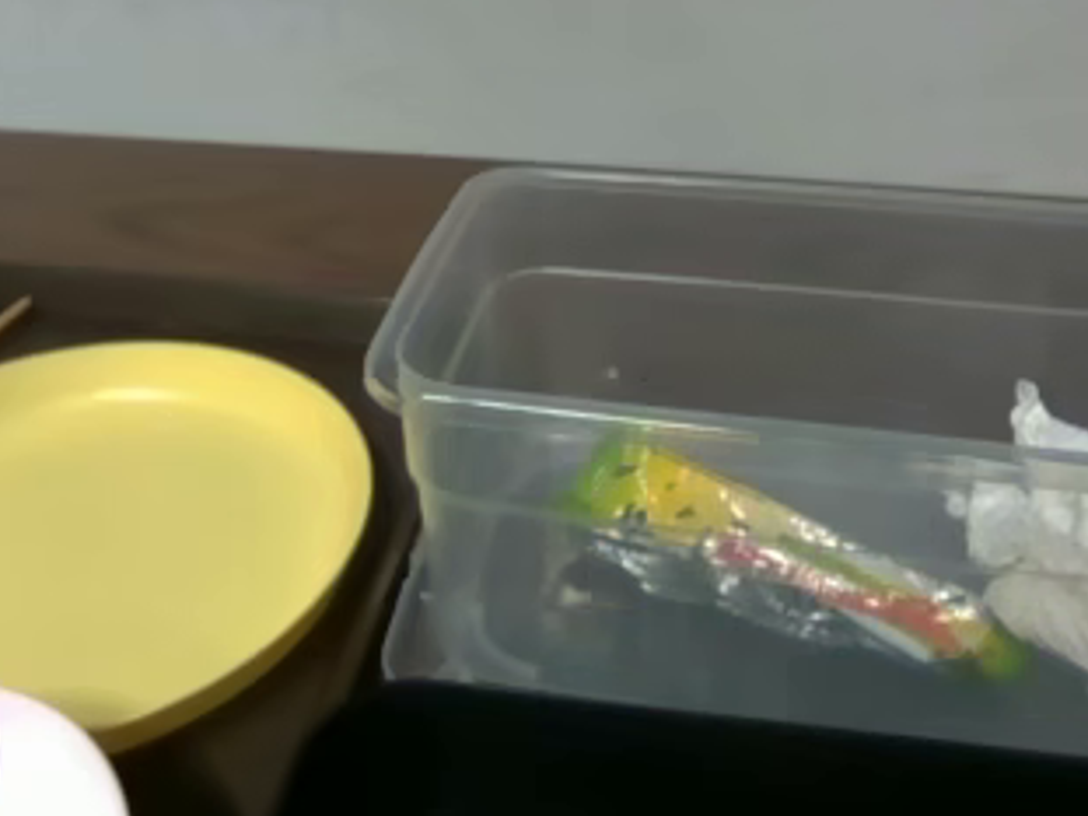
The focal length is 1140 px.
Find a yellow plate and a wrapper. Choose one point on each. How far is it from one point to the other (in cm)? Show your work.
Yellow plate: at (89, 523), depth ≈ 36.2 cm
Wrapper: at (711, 544), depth ≈ 28.1 cm
Offset across the image ≈ 18.6 cm
Depth offset = 36.2 − 28.1 = 8.1 cm
Total distance = √(offset across the image² + depth offset²) = √(18.6² + 8.1²) = 20.3 cm
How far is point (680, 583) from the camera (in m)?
0.294
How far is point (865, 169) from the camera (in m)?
0.590
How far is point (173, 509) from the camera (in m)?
0.367
